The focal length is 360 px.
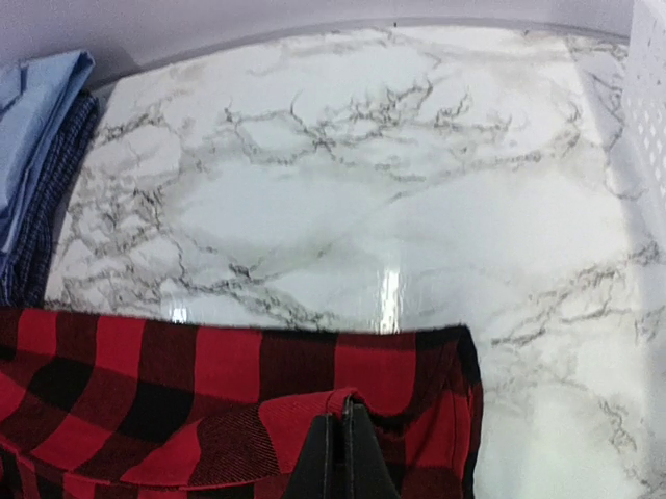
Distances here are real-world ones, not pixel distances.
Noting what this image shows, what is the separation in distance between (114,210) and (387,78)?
0.732ft

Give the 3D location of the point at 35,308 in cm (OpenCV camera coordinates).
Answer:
(-24.3, 5.2, 23.1)

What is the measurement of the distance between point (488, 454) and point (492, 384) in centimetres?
3.7

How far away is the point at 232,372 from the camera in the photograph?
179 mm

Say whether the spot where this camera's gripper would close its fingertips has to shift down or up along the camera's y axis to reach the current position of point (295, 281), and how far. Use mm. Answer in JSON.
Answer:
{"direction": "up", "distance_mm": 33}

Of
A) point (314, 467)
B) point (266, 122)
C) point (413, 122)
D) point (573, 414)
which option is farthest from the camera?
point (266, 122)

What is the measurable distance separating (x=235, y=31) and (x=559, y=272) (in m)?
0.310

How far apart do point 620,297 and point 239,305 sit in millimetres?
217

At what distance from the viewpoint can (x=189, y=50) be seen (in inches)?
11.32

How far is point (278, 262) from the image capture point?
0.201 m

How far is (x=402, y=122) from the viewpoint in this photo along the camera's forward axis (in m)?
0.210

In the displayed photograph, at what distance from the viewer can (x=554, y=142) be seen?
0.183 m

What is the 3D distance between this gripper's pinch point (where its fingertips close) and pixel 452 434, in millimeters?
87

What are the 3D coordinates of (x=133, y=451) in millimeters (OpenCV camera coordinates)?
(-116, 125, 172)

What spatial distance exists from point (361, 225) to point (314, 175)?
4.4 centimetres

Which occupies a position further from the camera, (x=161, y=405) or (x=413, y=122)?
(x=413, y=122)

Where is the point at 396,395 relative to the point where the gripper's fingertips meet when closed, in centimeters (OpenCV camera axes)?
(3.3, 1.8, 6.2)

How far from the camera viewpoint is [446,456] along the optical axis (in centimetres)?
14.4

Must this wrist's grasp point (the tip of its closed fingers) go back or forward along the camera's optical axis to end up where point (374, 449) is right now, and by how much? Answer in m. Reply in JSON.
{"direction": "back", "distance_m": 0.022}

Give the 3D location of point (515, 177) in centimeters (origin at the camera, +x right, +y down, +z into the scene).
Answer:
(11.0, -4.0, 18.3)

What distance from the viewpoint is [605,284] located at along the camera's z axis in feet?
0.505

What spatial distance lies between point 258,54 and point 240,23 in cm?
4.5

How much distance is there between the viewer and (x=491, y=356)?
16.0 centimetres

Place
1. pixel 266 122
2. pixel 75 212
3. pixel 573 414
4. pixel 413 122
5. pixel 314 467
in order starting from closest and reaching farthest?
pixel 314 467 < pixel 573 414 < pixel 413 122 < pixel 266 122 < pixel 75 212

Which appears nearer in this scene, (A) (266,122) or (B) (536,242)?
(B) (536,242)

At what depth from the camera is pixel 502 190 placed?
7.22 inches

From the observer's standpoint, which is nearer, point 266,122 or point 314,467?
point 314,467
